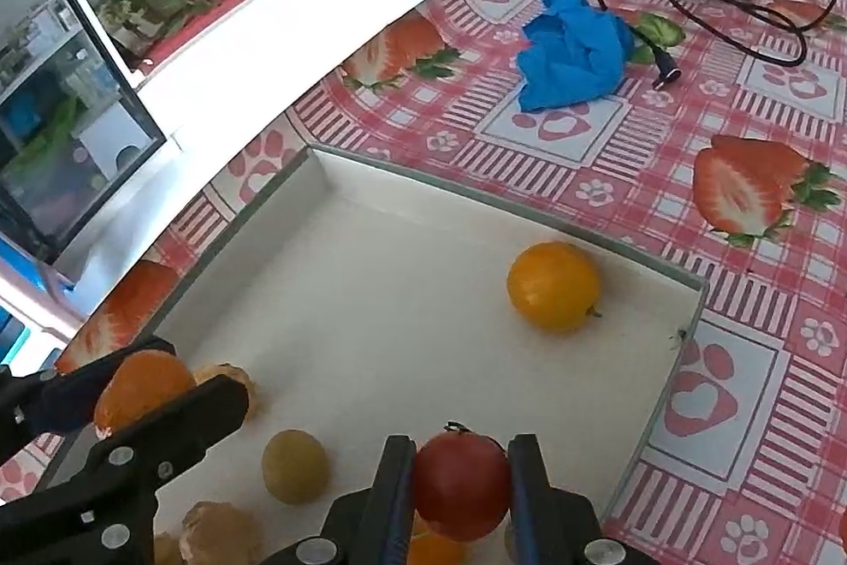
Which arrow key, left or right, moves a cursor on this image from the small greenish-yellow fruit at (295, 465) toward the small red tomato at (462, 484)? right
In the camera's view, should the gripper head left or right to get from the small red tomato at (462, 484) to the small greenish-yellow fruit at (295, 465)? left
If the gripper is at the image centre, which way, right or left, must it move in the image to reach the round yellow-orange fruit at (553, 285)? right
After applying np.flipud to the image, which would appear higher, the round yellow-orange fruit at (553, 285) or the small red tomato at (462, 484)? the small red tomato
